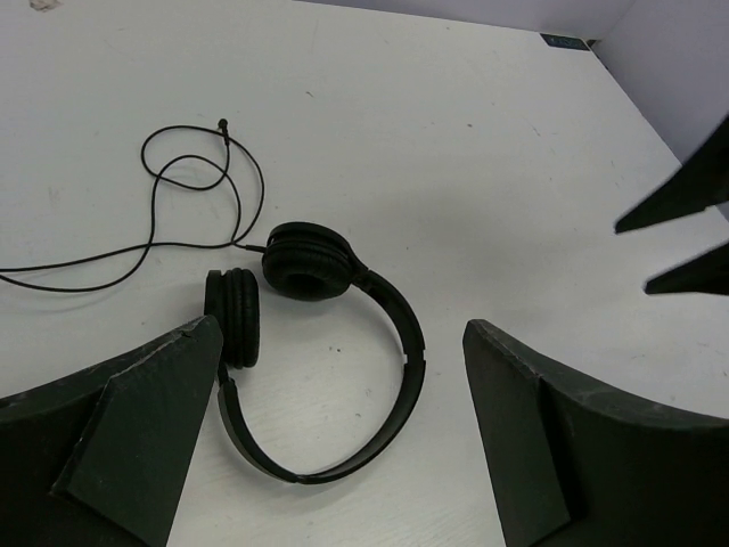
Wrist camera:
Is the fingertip distance to the round earcup located at [231, 291] shorter than 7.5 centimeters? (yes/no)
No
The headphones located at [312, 264] closer than 8.8 centimeters to the fingertips? (yes/no)
No
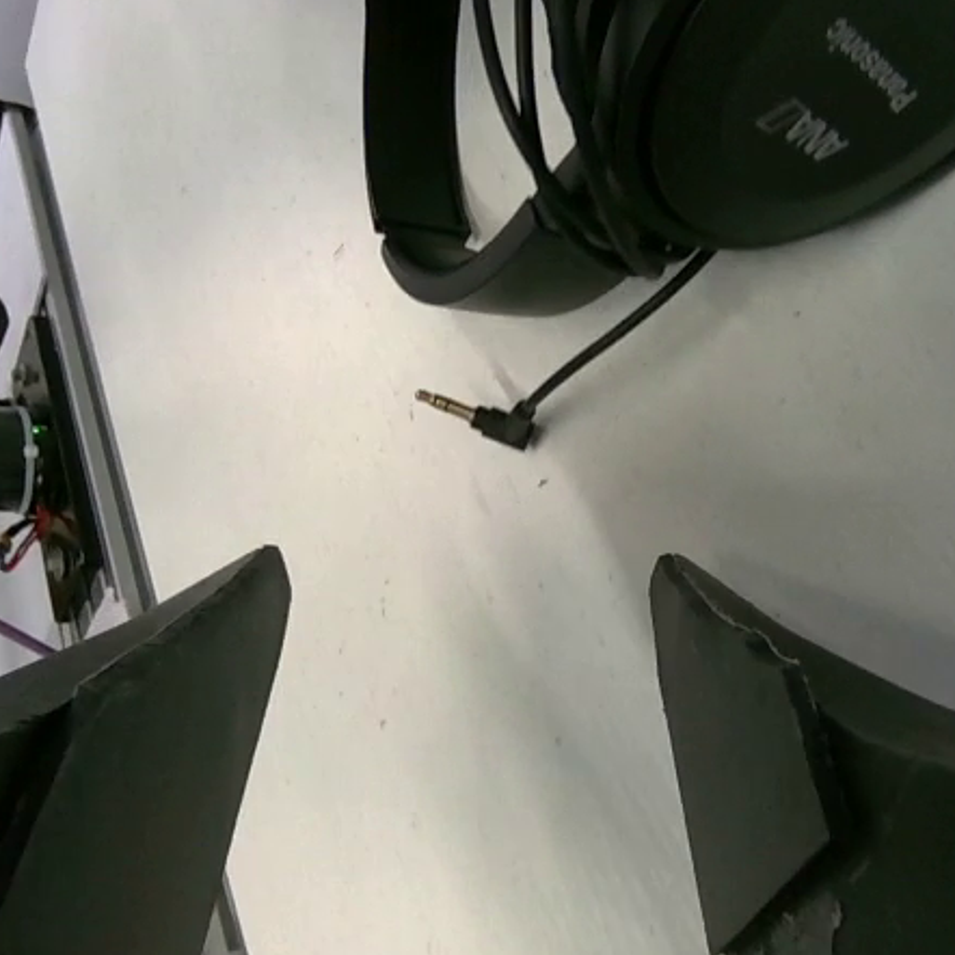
Is the fingertip distance to the headphones located at [759, 98] shorter than 4 centimeters? (yes/no)
No
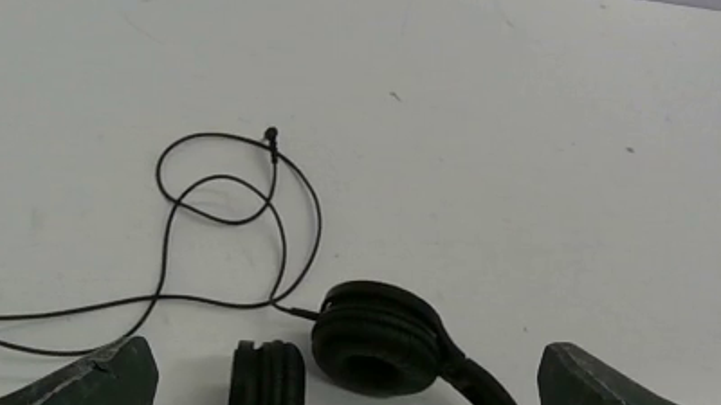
Is the fingertip distance to the round earcup located at [375, 341] shorter than 10 centimeters? (yes/no)
No
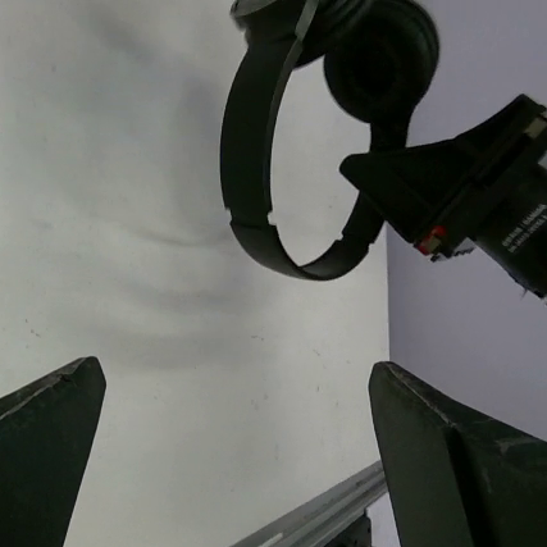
Is the fingertip distance to the round earcup located at [379, 71] shorter than 9.9 centimeters? (yes/no)
No
